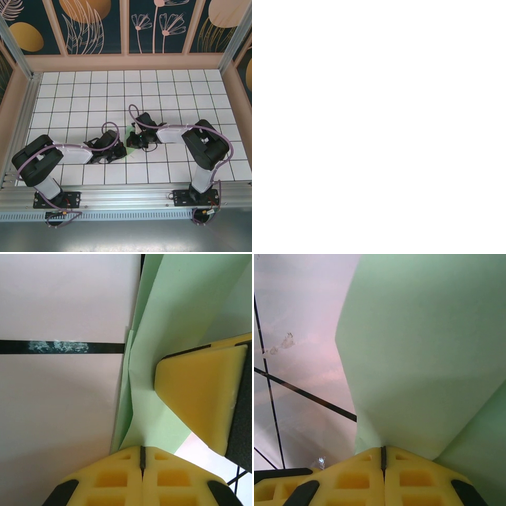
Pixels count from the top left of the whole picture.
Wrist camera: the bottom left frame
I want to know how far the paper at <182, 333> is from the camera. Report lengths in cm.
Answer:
10.0
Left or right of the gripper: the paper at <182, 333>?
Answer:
right
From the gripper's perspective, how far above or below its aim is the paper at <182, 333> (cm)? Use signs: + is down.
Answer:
-4.9
